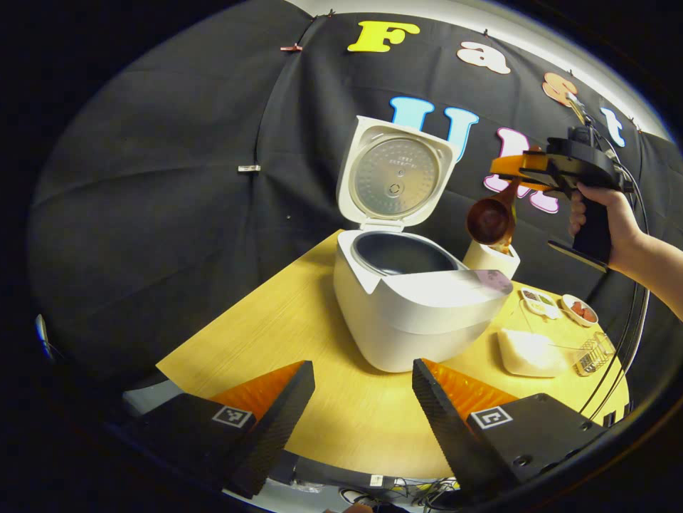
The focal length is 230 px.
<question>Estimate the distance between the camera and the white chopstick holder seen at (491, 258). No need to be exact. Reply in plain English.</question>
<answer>Relative to the camera, the white chopstick holder seen at (491, 258) sits at a depth of 48 cm.</answer>
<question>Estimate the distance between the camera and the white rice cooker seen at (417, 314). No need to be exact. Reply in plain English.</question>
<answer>Relative to the camera, the white rice cooker seen at (417, 314) sits at a depth of 22 cm.</answer>
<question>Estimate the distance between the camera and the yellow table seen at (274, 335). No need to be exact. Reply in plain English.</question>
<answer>Relative to the camera, the yellow table seen at (274, 335) sits at a depth of 37 cm.</answer>
